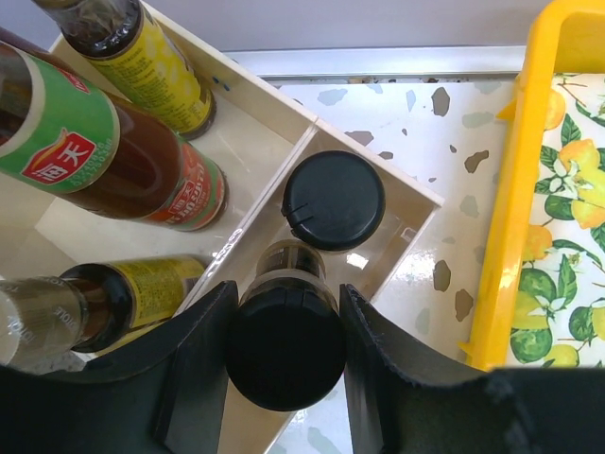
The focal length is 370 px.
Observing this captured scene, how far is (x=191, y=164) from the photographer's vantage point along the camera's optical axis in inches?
7.32

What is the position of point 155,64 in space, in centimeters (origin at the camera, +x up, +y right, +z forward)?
(8.1, -7.5, 18.0)

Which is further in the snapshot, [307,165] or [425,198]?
[425,198]

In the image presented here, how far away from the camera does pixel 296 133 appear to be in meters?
0.22

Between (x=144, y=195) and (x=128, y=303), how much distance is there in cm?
4.6

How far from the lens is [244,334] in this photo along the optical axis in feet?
0.36

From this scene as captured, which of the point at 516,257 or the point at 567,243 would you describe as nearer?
the point at 516,257

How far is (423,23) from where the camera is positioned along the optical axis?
243 mm

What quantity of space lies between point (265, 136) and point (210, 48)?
0.08 m

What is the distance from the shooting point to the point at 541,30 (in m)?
0.19

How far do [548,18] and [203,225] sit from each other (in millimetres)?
225

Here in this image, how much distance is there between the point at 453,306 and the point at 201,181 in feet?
0.58

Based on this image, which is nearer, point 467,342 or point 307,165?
point 307,165

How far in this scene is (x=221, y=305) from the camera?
117 millimetres

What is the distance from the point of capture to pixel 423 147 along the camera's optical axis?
0.825ft

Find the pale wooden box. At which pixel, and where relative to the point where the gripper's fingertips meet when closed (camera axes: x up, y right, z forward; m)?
[276, 180], offset (0.050, -0.008, 0.038)

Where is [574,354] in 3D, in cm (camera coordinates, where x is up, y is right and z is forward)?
(-7.1, 15.2, 20.8)

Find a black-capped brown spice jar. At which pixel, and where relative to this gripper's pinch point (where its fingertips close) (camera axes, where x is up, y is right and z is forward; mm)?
[284, 355], offset (-13, 1, -38)

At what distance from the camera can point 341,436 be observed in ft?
0.80
